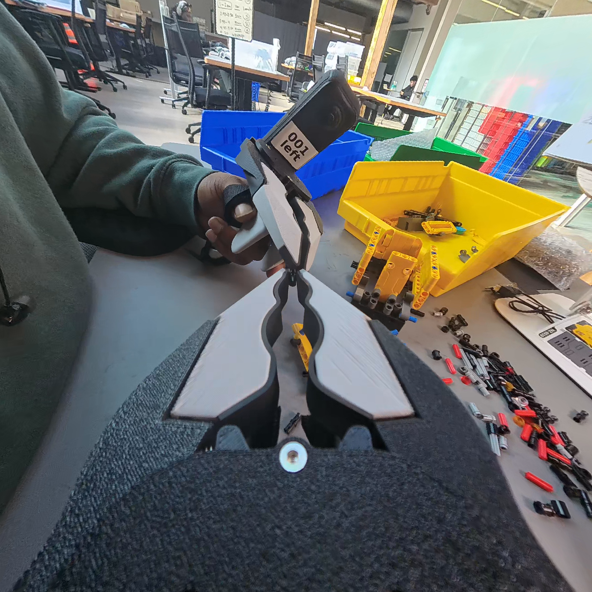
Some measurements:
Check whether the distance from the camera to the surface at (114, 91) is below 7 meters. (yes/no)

yes

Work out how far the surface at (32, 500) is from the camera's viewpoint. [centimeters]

13.2 centimeters

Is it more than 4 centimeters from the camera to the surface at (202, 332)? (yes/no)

yes

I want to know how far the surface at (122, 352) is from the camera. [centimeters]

20.0 centimeters

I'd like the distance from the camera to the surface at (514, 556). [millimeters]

40 millimeters

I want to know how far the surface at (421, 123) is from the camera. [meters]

4.831 meters

